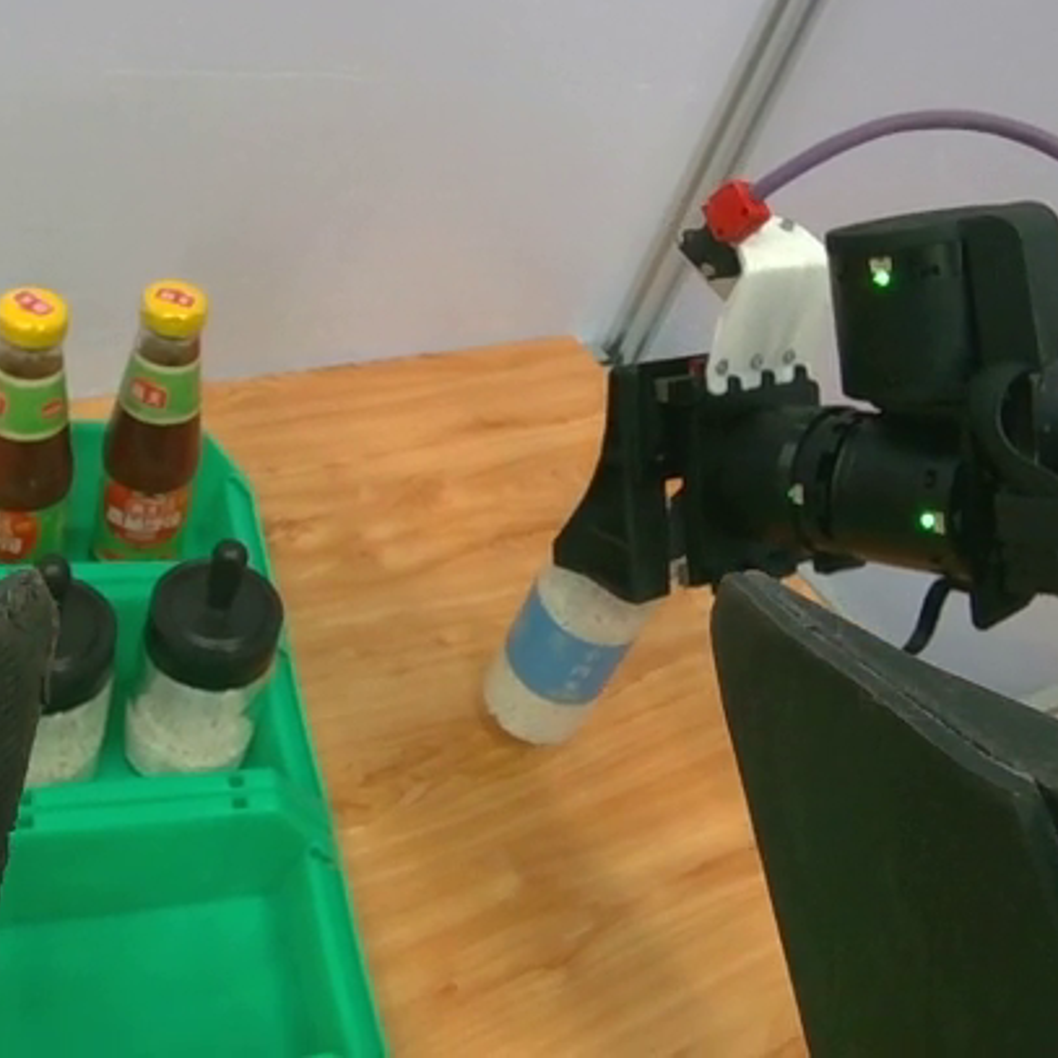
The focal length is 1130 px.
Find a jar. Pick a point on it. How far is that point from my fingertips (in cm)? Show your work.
Where the fingertips would meet: pixel (388, 585), depth ~ 14.9 cm
Jar: pixel (217, 604), depth ~ 51.1 cm
Ahead = object depth - fingertip depth = 51.1 - 14.9 = 36.2 cm
Right of the fingertips ~ -8.0 cm
Down from the fingertips ~ 5.4 cm
Straight-line distance = sqrt(ahead**2 + right**2 + down**2) = sqrt(36.2**2 + (-8.0)**2 + 5.4**2) = 37.5 cm
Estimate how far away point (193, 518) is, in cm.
68.7
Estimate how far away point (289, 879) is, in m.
0.516
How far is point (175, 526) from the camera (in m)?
0.624
